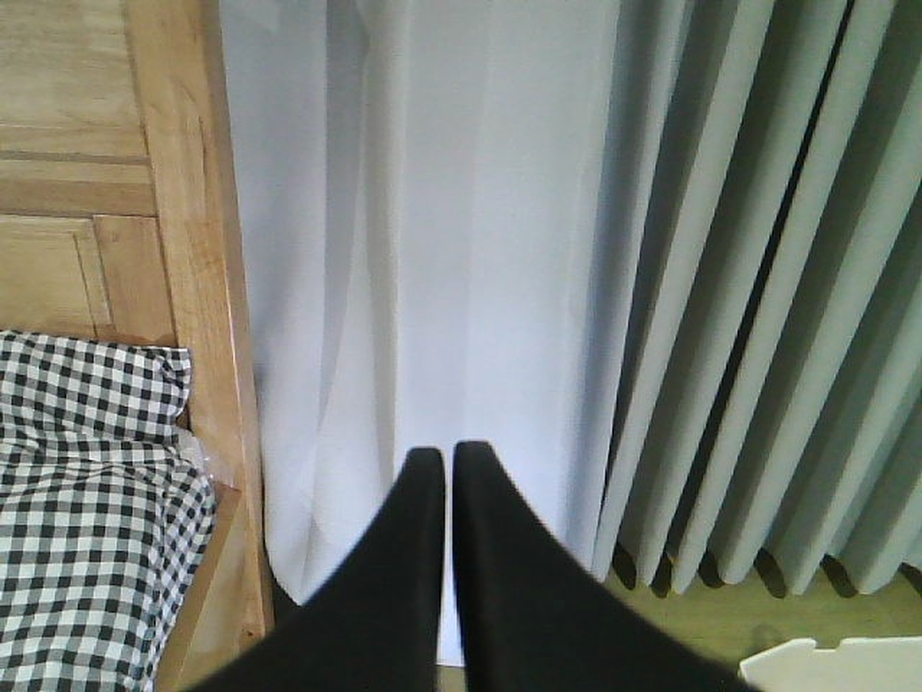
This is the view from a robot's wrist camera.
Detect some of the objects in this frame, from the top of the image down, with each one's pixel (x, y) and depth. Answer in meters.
wooden bed frame: [118, 218]; 0.699 m
white curtain: [663, 257]; 0.940 m
black white checkered bedding: [105, 528]; 0.610 m

